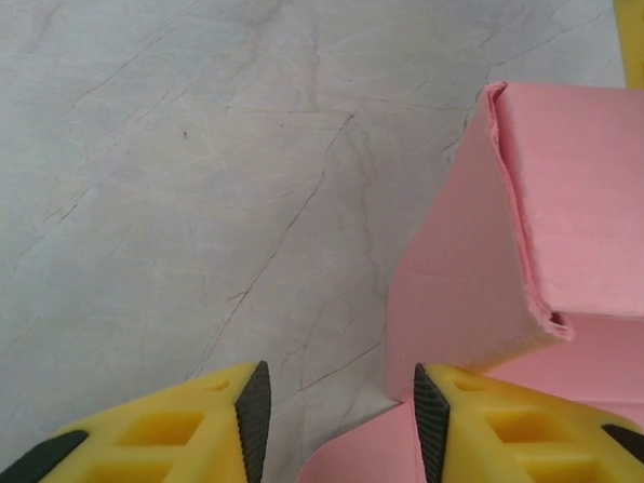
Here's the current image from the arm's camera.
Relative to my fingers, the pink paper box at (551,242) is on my right.
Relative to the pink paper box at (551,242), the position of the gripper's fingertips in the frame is lower.
